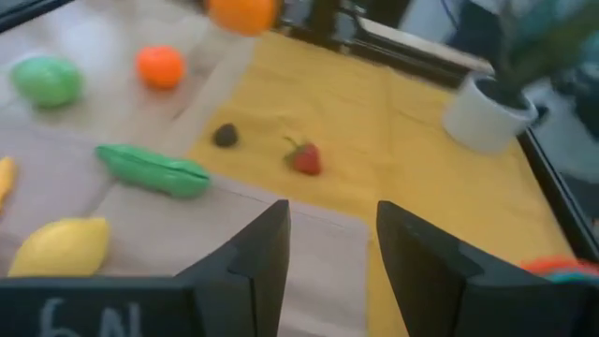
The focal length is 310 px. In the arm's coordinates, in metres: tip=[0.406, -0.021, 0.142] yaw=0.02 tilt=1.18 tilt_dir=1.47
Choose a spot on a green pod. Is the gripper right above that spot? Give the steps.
Green pod: pixel (175, 177)
Where the gripper would land: below the image
Error right in the image ≈ -0.081 m
Error up in the image ≈ 0.109 m
Image right, in the arm's axes = (cos(yaw), sin(yaw)) = (cos(0.02), sin(0.02)) = (1.000, 0.020)
Image up, in the arm's axes = (-sin(yaw), cos(yaw)) = (-0.020, 1.000)
Move = error right × image right + error up × image up = -0.081 × (1.000, 0.020) + 0.109 × (-0.020, 1.000) = (-0.083, 0.107) m
Goal = tip + move = (0.406, -0.021) + (-0.083, 0.107) = (0.323, 0.086) m
Distance to move = √((-0.083)² + 0.107²) = 0.135 m
Lined up (within 0.02 m)? 0.135 ≥ 0.02, so no
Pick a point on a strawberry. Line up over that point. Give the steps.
Strawberry: pixel (302, 159)
Where the gripper would land: below the image
Error right in the image ≈ 0.029 m
Error up in the image ≈ 0.165 m
Image right, in the arm's axes = (cos(yaw), sin(yaw)) = (cos(0.02), sin(0.02)) = (1.000, 0.020)
Image up, in the arm's axes = (-sin(yaw), cos(yaw)) = (-0.020, 1.000)
Move = error right × image right + error up × image up = 0.029 × (1.000, 0.020) + 0.165 × (-0.020, 1.000) = (0.026, 0.166) m
Goal = tip + move = (0.406, -0.021) + (0.026, 0.166) = (0.432, 0.145) m
Distance to move = √(0.026² + 0.166²) = 0.168 m
Lined up before moving (within 0.02 m)? 0.168 ≥ 0.02, so no
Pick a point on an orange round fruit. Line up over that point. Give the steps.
Orange round fruit: pixel (161, 64)
Where the gripper would land: below the image
Error right in the image ≈ -0.139 m
Error up in the image ≈ 0.257 m
Image right, in the arm's axes = (cos(yaw), sin(yaw)) = (cos(0.02), sin(0.02)) = (1.000, 0.020)
Image up, in the arm's axes = (-sin(yaw), cos(yaw)) = (-0.020, 1.000)
Move = error right × image right + error up × image up = -0.139 × (1.000, 0.020) + 0.257 × (-0.020, 1.000) = (-0.144, 0.254) m
Goal = tip + move = (0.406, -0.021) + (-0.144, 0.254) = (0.262, 0.233) m
Distance to move = √((-0.144)² + 0.254²) = 0.292 m
Lined up before moving (within 0.02 m)? 0.292 ≥ 0.02, so no
